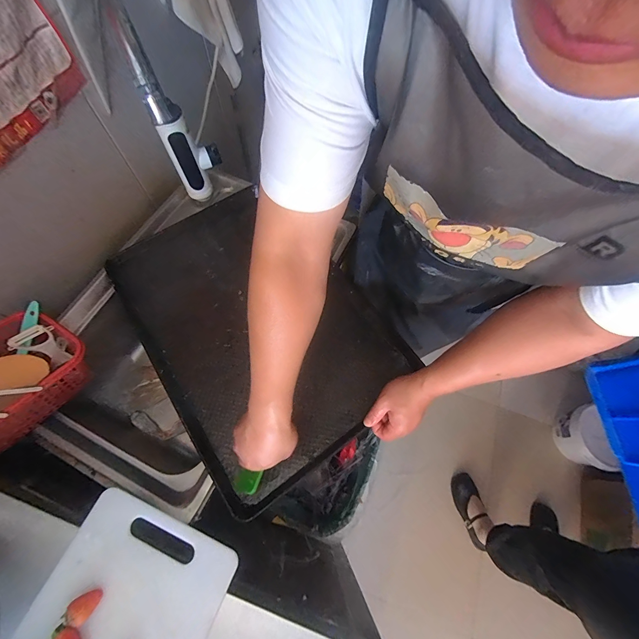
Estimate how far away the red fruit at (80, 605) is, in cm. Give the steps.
Edge pixels: (98, 587), (68, 626)
True size ≈ 5.9 cm
Apparent size = √((98 − 68)² + (626 − 587)²) = 49 px
Focal length ≈ 310 px
Distance = focal length × true size ÷ apparent size = 310 × 5.9 ÷ 49 = 37.3 cm
